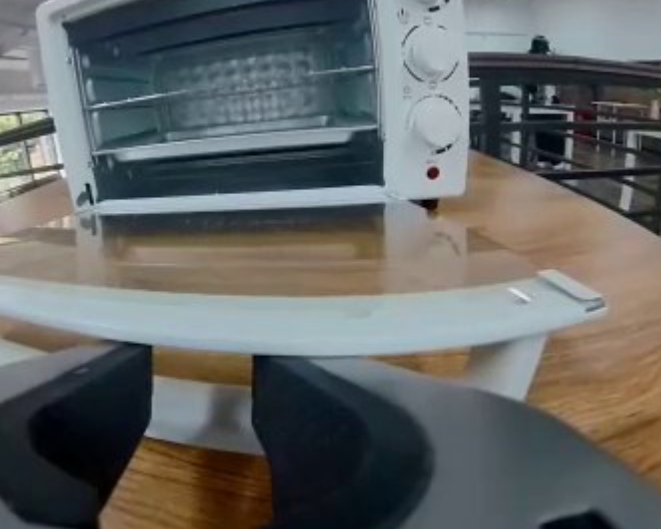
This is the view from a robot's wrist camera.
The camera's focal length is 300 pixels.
Measured from the camera, is the point at [414, 188] farther than the point at [278, 204]? Reply YES or NO. YES
What's the distance from my viewpoint to the point at [106, 66]? A rough figure will do. 0.24 m
What distance is the point at [58, 112] from the camera at? A rough figure will do. 0.20 m
